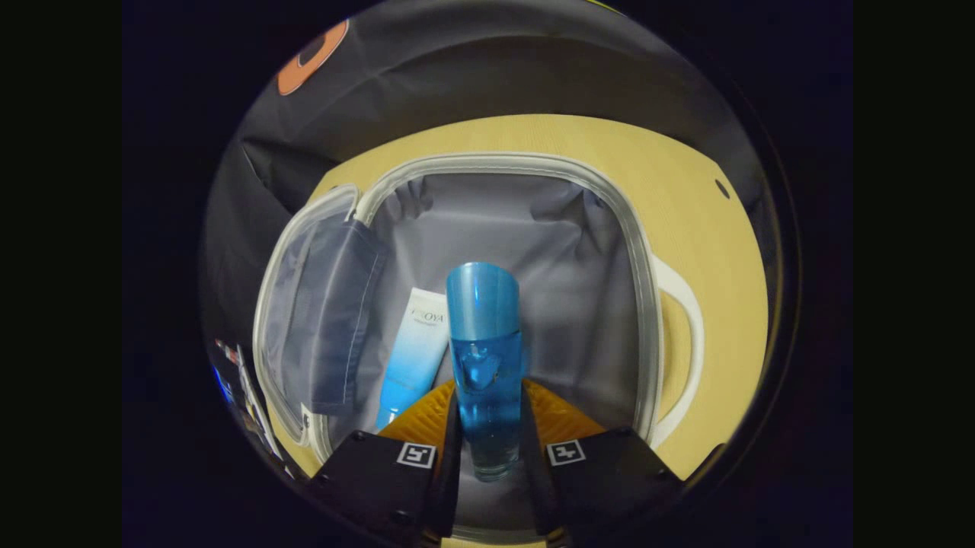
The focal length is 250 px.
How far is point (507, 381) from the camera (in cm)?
11.2
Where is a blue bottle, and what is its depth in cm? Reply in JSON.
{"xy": [485, 366], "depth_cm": 10.9}
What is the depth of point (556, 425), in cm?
8.9
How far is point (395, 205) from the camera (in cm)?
21.8
